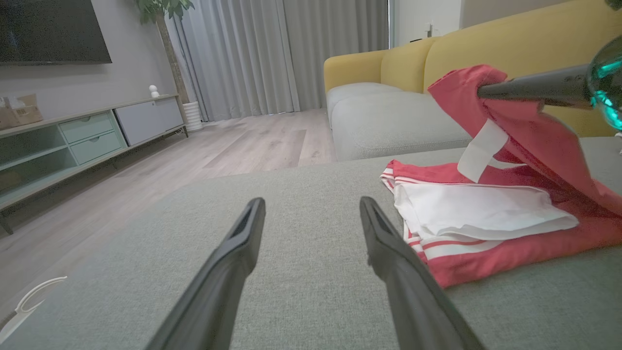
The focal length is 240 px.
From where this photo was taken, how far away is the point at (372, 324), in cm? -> Relative to the camera, the point at (372, 324) sits at a depth of 17.8 cm.
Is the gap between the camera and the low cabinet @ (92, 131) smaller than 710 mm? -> Nope.
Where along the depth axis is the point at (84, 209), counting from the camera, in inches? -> Relative to the camera, the point at (84, 209) sits at a depth of 52.8 in.
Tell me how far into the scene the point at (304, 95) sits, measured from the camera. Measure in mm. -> The point at (304, 95) has a depth from the camera of 3614 mm.
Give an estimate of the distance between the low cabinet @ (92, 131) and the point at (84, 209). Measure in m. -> The real-world distance between the low cabinet @ (92, 131) and the point at (84, 209) is approximately 0.672 m.
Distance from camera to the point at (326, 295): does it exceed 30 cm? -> Nope.
